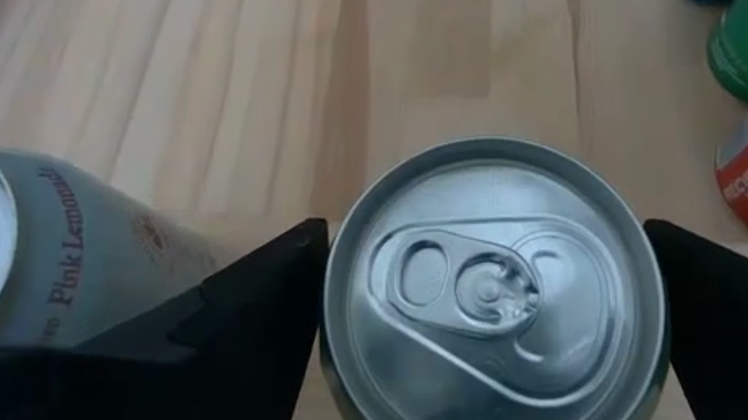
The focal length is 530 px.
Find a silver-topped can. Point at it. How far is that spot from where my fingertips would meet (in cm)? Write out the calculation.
Where the fingertips would meet: at (487, 248), depth ≈ 11.0 cm
Silver-topped can: at (494, 299), depth ≈ 8.4 cm
Forward = object depth - fingertip depth = 8.4 - 11.0 = -2.6 cm
Right of the fingertips ≈ -0.1 cm
Down from the fingertips ≈ 0.4 cm
Straight-line distance = sqrt(forward^2 + right^2 + down^2) = sqrt((-2.6)^2 + (-0.1)^2 + 0.4^2) = 2.6 cm
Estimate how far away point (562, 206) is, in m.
0.09
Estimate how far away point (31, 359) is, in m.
0.04
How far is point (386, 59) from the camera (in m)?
0.30
